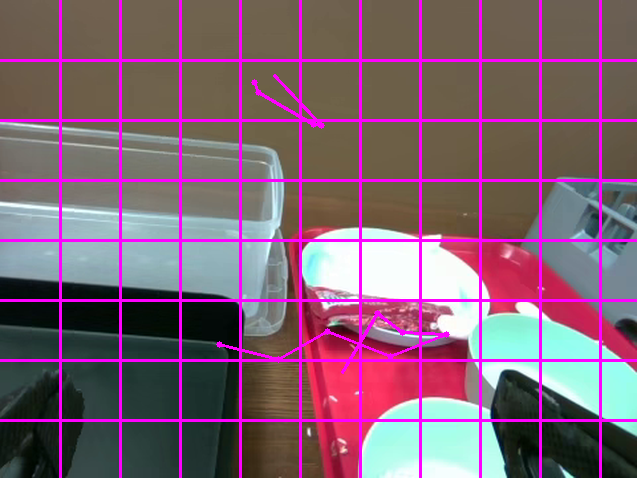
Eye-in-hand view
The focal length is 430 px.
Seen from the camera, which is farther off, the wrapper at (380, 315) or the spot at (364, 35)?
spot at (364, 35)
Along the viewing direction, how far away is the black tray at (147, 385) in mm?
291
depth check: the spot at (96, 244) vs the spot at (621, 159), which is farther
spot at (621, 159)
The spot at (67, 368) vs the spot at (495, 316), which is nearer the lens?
spot at (67, 368)
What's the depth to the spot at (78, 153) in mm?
435
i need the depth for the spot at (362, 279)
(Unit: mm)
449
